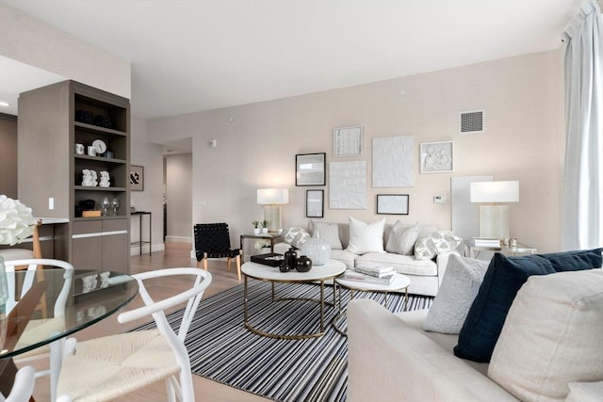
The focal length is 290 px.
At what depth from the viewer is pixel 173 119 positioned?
20.4 ft

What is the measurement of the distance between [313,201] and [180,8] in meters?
3.08

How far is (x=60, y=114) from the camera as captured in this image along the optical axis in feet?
10.5

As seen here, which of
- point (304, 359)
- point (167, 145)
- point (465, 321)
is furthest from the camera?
point (167, 145)

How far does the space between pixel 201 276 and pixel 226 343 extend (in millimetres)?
1162

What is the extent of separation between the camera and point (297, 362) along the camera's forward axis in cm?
207

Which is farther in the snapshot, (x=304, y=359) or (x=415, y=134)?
(x=415, y=134)

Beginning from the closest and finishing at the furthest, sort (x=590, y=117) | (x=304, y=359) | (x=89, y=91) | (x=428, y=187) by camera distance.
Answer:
(x=304, y=359) → (x=590, y=117) → (x=89, y=91) → (x=428, y=187)

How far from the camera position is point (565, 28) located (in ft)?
9.80

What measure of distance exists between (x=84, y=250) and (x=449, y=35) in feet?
15.2

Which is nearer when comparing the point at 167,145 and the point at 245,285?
the point at 245,285

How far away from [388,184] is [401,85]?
4.70 feet

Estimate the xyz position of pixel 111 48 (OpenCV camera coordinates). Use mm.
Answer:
(-2179, -1752, 3381)

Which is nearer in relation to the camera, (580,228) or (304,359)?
(304,359)

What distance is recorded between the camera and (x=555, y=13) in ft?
9.18

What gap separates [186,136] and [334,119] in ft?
10.5

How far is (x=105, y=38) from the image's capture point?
3.16m

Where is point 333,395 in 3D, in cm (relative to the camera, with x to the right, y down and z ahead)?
(18, 114, 172)

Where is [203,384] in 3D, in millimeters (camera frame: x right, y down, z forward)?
(-607, 1144, 1834)

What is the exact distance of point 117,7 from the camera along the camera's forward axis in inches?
104

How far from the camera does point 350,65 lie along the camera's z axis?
3865 millimetres

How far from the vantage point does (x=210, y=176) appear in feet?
19.0

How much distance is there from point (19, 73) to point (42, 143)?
74cm
